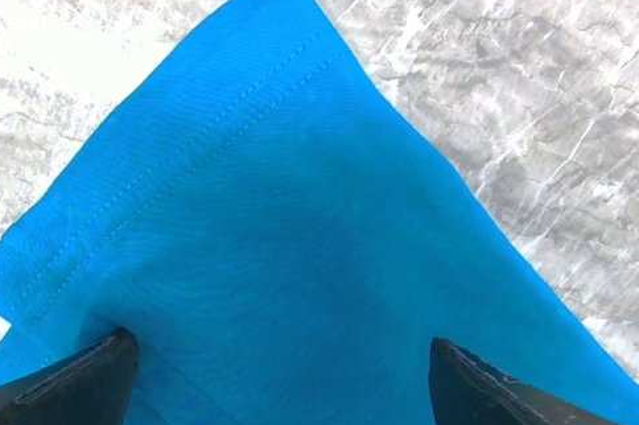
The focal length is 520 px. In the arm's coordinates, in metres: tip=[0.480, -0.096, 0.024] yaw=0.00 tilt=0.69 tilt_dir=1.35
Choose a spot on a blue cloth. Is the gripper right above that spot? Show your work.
Blue cloth: pixel (255, 217)
Where the gripper would land: (275, 339)
Offset right in the picture ≈ -0.005 m
Offset up in the picture ≈ 0.036 m
Picture right, in the arm's axes = (cos(yaw), sin(yaw)) = (cos(0.00), sin(0.00)) = (1.000, 0.000)
Picture up, in the arm's axes = (-sin(yaw), cos(yaw)) = (0.000, 1.000)
Move = offset right × picture right + offset up × picture up = -0.005 × (1.000, 0.000) + 0.036 × (0.000, 1.000) = (-0.005, 0.036) m
New position = tip + move = (0.480, -0.096) + (-0.005, 0.036) = (0.475, -0.060) m
Distance to move = √((-0.005)² + 0.036²) = 0.036 m
Lined up (within 0.02 m)? 0.036 ≥ 0.02, so no
